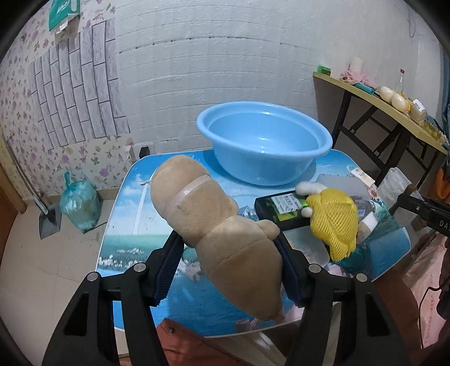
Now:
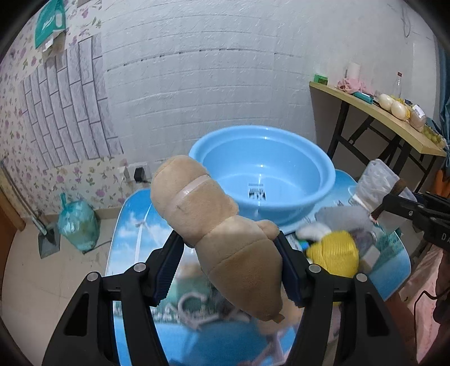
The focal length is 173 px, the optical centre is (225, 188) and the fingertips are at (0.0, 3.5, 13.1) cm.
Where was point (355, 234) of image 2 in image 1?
[353, 199]
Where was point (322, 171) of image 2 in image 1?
[320, 141]
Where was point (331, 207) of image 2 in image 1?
[329, 175]
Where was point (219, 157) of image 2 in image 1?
[223, 127]
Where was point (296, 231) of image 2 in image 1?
[295, 189]
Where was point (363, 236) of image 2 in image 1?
[361, 202]
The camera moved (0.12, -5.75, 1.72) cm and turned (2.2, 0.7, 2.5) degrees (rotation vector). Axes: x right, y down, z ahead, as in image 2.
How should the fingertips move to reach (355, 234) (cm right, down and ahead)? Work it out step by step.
In image 1: (353, 199)
Lens distortion: too large to triangulate
Depth ≈ 22.2 cm
Right of the camera ≈ 21.7 cm
Down from the camera ≈ 7.7 cm
From the fingertips = (right, down, depth) - fingertips = (21.7, 7.7, 22.2) - (0.0, 3.5, 13.1) = (21.7, 4.2, 9.1) cm
If I closed now, would that point be between the fingertips? no
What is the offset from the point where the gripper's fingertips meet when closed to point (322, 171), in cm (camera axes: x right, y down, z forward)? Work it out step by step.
In image 1: (320, 141)
Lens distortion: too large to triangulate
Depth ≈ 28.1 cm
Right of the camera ≈ 17.7 cm
Down from the camera ≈ -3.1 cm
From the fingertips = (right, down, depth) - fingertips = (17.7, -3.1, 28.1) - (0.0, 3.5, 13.1) = (17.7, -6.6, 15.0) cm
If I closed now, would that point be between the fingertips? no
